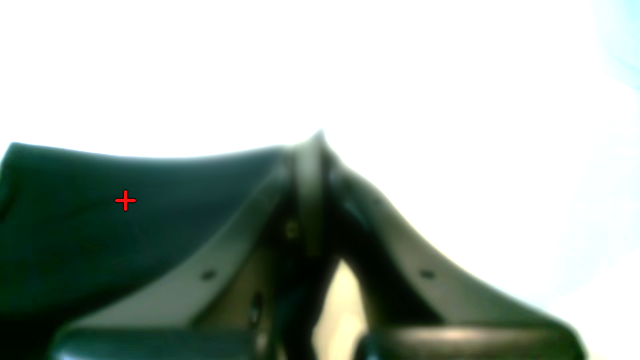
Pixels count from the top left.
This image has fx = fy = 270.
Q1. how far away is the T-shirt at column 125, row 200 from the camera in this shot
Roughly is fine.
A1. approx. 6 inches

